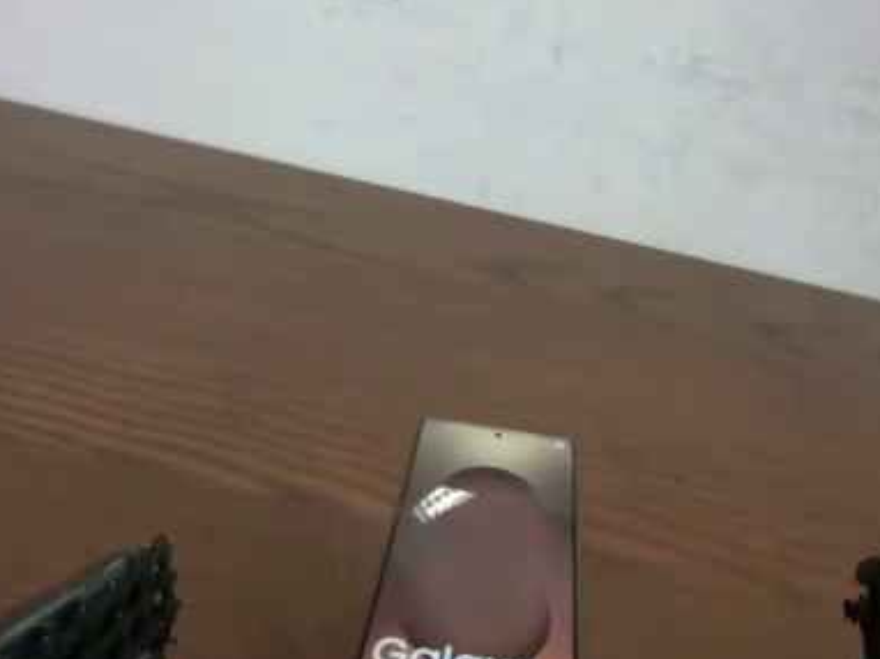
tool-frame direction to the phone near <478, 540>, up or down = down
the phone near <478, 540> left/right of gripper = left
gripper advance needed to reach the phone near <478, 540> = 6.6 in
